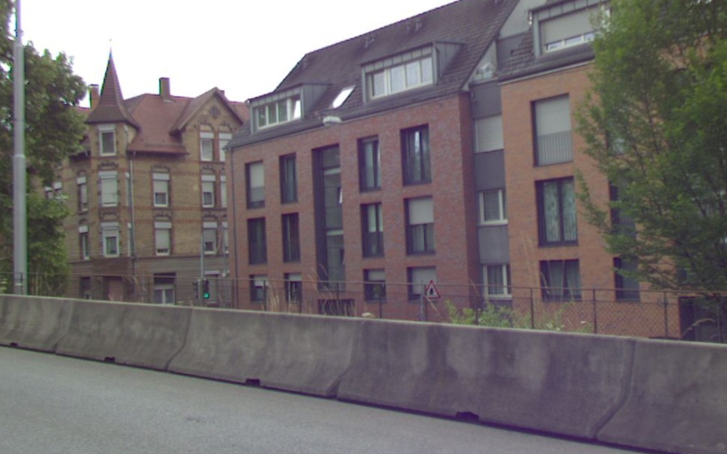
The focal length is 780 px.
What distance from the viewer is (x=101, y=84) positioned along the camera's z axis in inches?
2042

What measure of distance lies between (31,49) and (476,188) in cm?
1592

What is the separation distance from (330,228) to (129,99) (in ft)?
90.7

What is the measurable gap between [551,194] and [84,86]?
54.2ft

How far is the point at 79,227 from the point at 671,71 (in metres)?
48.5

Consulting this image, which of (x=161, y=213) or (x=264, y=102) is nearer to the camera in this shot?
(x=264, y=102)

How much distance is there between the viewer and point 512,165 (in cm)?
2773

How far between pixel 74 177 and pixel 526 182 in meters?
36.4

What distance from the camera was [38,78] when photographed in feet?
82.8

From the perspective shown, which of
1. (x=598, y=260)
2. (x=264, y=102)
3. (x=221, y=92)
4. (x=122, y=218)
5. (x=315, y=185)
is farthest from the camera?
(x=221, y=92)

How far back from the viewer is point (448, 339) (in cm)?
3003

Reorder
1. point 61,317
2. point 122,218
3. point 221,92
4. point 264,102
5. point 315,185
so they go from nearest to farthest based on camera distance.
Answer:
point 61,317, point 315,185, point 264,102, point 122,218, point 221,92

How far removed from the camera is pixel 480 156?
2980cm

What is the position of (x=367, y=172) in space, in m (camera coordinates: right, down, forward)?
(0.17, -2.29, 33.77)

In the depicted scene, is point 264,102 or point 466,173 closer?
point 466,173

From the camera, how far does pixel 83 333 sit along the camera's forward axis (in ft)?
38.2

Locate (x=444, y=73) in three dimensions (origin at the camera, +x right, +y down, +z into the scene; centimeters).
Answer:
(325, -598, 3109)

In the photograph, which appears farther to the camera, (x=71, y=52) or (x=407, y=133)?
(x=407, y=133)

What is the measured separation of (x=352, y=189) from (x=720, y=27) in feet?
81.1

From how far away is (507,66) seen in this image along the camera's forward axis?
2819 centimetres

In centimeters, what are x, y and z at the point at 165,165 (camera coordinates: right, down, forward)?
(-1322, -398, 5328)

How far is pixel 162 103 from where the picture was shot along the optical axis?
186 ft

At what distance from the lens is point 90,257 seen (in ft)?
165
